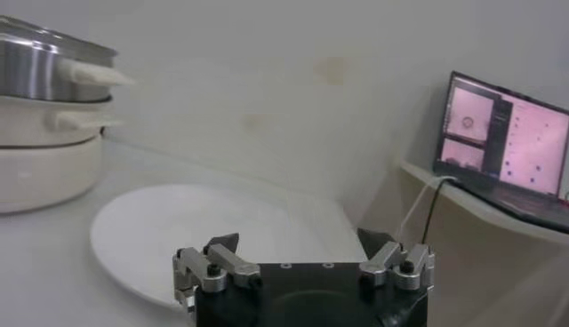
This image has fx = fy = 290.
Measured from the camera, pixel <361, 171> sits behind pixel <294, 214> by 0.173m.
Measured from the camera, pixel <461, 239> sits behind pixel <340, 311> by 0.708m.
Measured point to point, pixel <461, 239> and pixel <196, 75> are 0.851m apart.
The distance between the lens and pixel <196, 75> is 0.712m.
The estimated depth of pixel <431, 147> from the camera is 0.794m.
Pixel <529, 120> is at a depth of 0.730m.
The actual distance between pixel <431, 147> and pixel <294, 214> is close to 0.442m.
